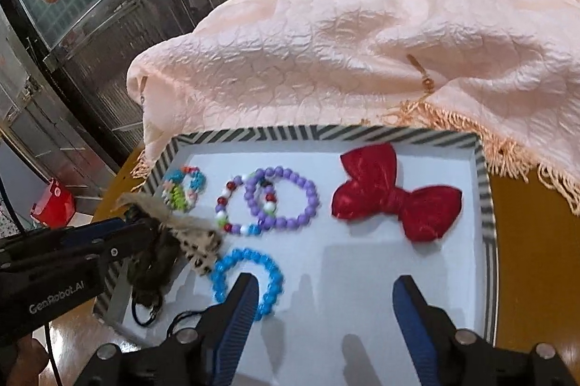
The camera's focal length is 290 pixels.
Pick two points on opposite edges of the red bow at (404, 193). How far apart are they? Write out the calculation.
Physical size ≈ 9.3 cm
Endpoints: (351, 177), (460, 211)
Apparent size = √((460 - 351)² + (211 - 177)²) = 114 px
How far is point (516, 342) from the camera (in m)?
0.154
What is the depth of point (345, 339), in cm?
18.6
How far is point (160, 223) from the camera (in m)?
0.244
